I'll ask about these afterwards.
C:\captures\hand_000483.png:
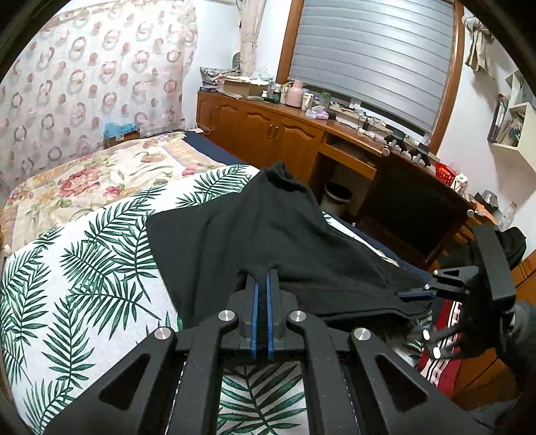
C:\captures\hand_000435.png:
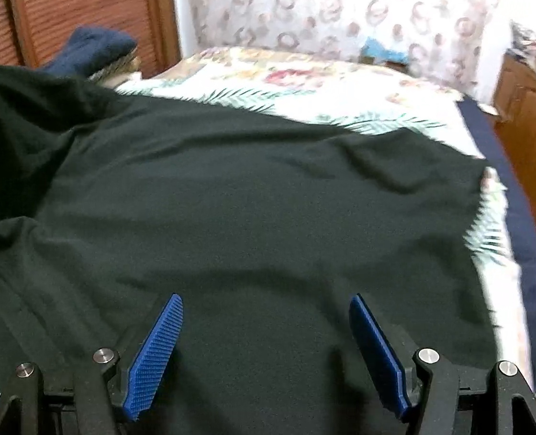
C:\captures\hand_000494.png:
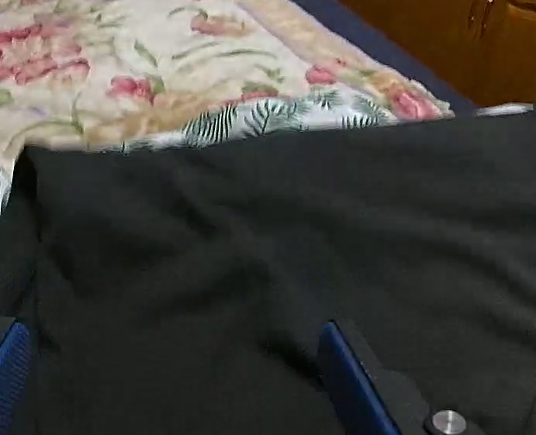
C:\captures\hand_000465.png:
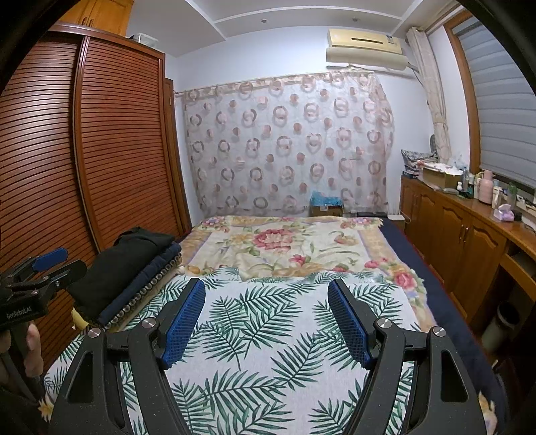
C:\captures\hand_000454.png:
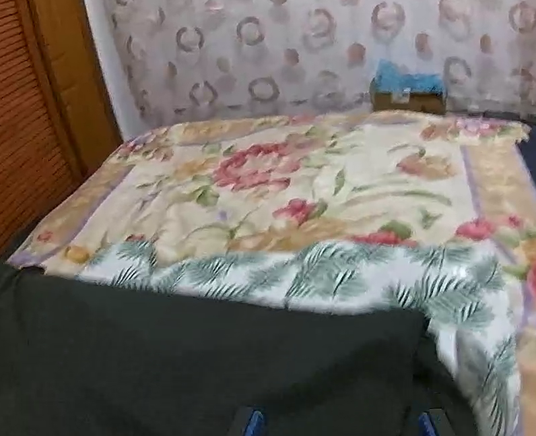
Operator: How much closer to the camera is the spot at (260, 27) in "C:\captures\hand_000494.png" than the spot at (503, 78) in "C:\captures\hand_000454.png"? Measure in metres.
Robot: 0.656 m
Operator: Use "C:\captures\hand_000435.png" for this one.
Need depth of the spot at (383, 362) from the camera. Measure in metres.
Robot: 0.077 m
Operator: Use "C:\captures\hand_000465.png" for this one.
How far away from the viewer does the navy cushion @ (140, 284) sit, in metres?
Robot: 0.360 m
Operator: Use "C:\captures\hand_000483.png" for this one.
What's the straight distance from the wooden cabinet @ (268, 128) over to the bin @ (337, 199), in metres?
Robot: 0.765 m
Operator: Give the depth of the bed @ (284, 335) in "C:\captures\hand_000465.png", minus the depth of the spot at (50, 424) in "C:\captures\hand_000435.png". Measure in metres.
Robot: 0.271 m
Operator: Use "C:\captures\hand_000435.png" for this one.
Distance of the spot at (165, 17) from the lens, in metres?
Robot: 1.240 m
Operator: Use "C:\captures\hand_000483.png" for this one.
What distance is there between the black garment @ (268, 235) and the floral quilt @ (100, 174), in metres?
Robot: 1.051 m
